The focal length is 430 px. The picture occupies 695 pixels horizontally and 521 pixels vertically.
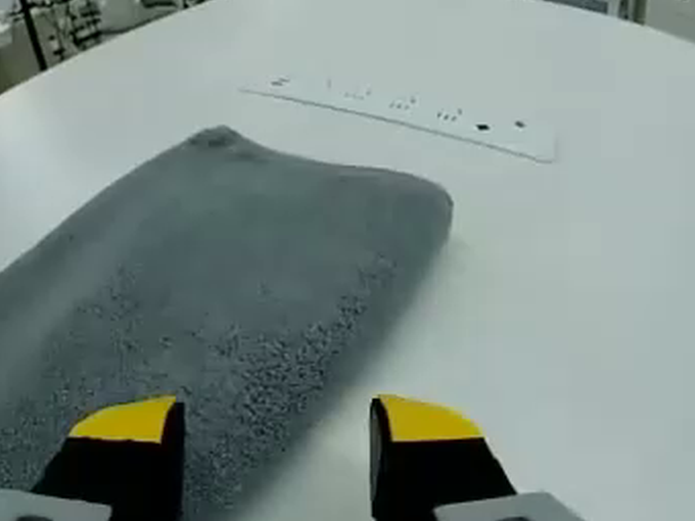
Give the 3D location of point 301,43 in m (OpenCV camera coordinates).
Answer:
(-0.049, -0.264, 0.483)

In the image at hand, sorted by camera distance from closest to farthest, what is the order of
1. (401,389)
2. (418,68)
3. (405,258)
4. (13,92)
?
(401,389)
(405,258)
(418,68)
(13,92)

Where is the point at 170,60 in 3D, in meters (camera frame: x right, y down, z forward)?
(-0.224, -0.260, 0.486)

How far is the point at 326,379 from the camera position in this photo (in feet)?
0.50

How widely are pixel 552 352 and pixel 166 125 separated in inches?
13.35

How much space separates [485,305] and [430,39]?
40.0 centimetres

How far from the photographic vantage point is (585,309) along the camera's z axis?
19.0 centimetres

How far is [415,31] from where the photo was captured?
504 mm

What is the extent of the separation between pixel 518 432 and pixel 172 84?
44.9cm

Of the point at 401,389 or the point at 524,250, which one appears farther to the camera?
the point at 524,250

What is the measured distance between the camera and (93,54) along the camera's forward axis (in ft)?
1.91

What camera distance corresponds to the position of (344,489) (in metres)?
0.14

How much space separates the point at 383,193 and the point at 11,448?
210 millimetres

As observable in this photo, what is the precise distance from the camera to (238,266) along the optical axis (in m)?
0.18

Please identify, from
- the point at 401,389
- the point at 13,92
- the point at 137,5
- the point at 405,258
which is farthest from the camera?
the point at 137,5

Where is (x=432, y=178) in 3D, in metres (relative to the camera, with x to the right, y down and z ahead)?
(0.054, -0.050, 0.268)

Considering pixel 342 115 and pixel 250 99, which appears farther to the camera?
pixel 250 99

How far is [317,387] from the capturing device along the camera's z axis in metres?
0.15

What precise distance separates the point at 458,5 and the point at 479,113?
42.5 centimetres

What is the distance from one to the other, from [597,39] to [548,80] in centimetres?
24.7

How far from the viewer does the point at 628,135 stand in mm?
303

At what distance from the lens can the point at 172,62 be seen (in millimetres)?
480

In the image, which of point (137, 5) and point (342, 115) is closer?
point (342, 115)
